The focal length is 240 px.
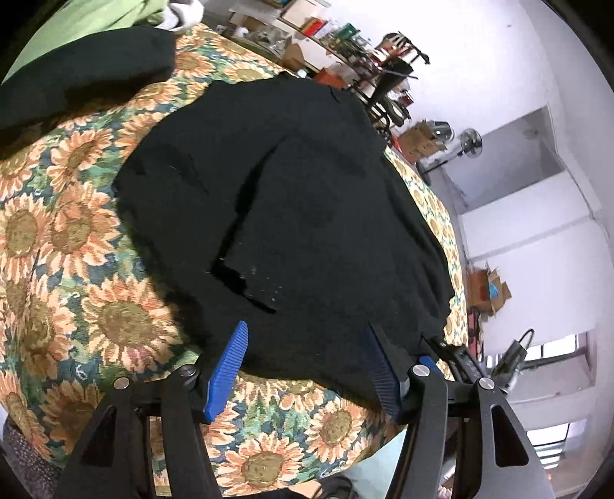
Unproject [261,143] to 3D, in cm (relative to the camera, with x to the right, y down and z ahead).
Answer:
(-4.0, -11.3, 20.0)

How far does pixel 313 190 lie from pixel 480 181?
3.840 m

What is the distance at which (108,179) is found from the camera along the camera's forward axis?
12.0cm

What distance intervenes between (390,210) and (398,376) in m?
0.301

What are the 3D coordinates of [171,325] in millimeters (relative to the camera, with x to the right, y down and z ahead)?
(-85, 40, 132)

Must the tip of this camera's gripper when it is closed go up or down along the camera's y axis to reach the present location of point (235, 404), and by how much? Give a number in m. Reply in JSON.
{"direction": "down", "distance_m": 0.065}

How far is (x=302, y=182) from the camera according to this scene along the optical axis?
0.219 meters

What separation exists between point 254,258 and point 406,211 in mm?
291

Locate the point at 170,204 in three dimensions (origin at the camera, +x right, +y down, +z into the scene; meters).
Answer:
(-0.087, -0.039, 0.133)

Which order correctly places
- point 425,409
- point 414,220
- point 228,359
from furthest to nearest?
point 414,220, point 228,359, point 425,409

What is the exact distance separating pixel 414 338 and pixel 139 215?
0.324 metres

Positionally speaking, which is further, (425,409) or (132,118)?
(132,118)

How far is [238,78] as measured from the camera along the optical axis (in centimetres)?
21.8

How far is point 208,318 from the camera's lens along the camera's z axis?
12.5 centimetres

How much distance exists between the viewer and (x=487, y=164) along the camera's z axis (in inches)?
93.25

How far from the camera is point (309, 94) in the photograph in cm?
26.9

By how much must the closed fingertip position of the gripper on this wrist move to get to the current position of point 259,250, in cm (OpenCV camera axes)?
(-3.0, -4.4, 3.3)

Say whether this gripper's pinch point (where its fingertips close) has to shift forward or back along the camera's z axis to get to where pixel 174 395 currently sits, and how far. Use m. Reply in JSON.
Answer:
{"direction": "back", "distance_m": 0.076}

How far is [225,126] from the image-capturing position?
0.178 m

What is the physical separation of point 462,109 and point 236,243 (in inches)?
116.05

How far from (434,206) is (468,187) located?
3490mm

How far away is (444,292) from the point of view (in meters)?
0.376

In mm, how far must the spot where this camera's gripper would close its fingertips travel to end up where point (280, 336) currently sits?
36

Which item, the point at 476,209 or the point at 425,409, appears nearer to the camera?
the point at 425,409

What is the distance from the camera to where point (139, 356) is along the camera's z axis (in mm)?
113

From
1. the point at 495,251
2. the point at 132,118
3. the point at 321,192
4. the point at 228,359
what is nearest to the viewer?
the point at 228,359

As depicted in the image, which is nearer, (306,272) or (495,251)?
(306,272)
